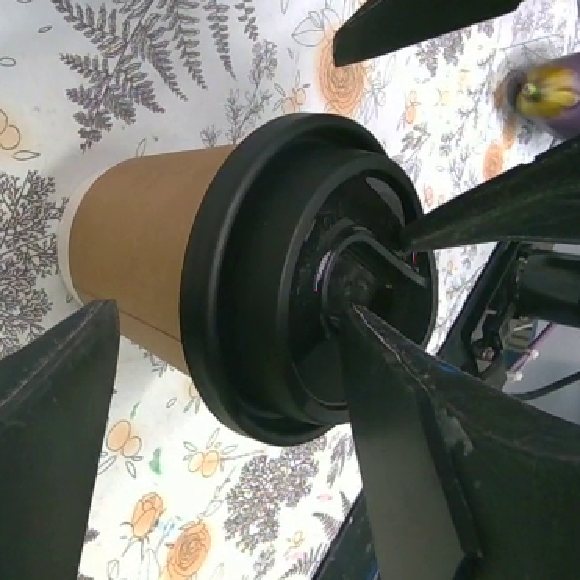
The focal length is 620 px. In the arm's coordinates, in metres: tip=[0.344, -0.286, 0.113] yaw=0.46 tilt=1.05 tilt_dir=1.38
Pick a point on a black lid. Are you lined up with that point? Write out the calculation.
Black lid: pixel (305, 210)
Going straight down, the gripper lands at: (227, 317)
Offset right in the image ≈ 0.004 m
Offset up in the image ≈ 0.026 m
Image right, in the arm's axes = (cos(yaw), sin(yaw)) = (cos(0.46), sin(0.46)) = (0.896, 0.444)
Image up, in the arm's axes = (-sin(yaw), cos(yaw)) = (-0.444, 0.896)
Move = offset right × image right + offset up × image up = 0.004 × (0.896, 0.444) + 0.026 × (-0.444, 0.896) = (-0.008, 0.025) m
Target = tip + move = (0.344, -0.286) + (-0.008, 0.025) = (0.336, -0.261) m
Length of the move = √((-0.008)² + 0.025²) = 0.026 m
Lined up (within 0.02 m)? 0.026 ≥ 0.02, so no
